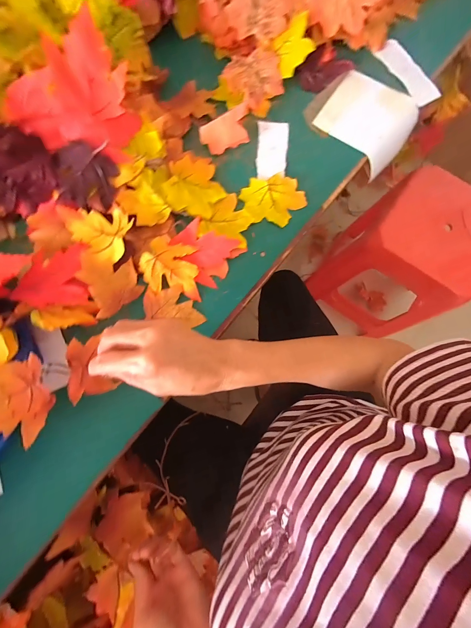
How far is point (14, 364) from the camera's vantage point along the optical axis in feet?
0.944

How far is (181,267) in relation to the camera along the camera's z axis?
1.148 feet

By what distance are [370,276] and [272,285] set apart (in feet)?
2.017

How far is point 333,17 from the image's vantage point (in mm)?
404

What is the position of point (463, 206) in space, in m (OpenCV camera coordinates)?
(0.579, -0.271, 0.657)

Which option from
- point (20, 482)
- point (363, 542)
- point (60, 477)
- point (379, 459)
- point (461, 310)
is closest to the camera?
point (363, 542)

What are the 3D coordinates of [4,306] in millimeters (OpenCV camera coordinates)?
(-279, -9, 313)

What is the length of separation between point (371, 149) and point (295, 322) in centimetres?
38.9

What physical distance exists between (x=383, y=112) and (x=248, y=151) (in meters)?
0.263

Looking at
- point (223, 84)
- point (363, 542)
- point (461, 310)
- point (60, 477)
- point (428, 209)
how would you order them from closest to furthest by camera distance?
point (363, 542) < point (60, 477) < point (223, 84) < point (428, 209) < point (461, 310)

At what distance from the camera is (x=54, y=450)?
0.348 meters

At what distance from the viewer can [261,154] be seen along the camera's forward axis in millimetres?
408

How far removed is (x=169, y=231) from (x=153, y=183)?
2.53 inches

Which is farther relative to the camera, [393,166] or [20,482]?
[393,166]

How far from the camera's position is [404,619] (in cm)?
12.9

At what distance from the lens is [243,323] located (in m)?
0.942

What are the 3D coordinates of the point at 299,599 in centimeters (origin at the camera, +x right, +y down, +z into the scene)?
(4.3, 19.2, 17.4)

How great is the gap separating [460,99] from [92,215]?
120.2 cm

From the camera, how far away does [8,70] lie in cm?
31.0

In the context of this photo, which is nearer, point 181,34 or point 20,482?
point 20,482

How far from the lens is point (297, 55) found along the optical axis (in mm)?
404

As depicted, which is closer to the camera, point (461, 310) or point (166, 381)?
point (166, 381)

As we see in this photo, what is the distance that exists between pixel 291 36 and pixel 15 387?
24.43 inches
